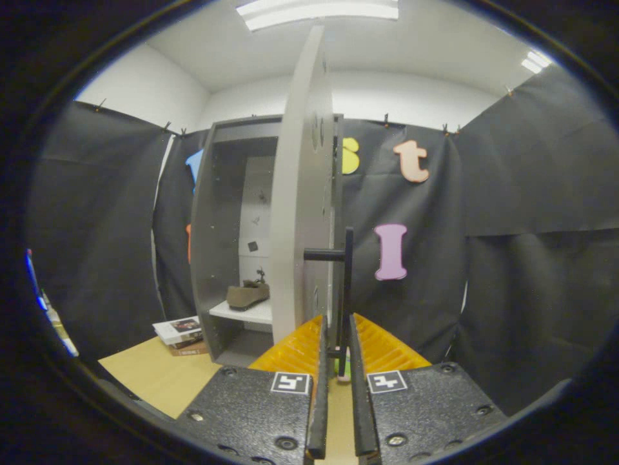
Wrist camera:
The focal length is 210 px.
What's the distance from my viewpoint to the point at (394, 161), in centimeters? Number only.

99.0

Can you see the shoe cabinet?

yes

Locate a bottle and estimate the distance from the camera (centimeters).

bottle not visible

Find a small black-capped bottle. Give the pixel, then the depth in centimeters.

small black-capped bottle not found

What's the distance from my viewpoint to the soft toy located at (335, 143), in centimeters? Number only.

can't see any soft toy

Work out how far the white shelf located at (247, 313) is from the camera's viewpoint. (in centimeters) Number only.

55.8

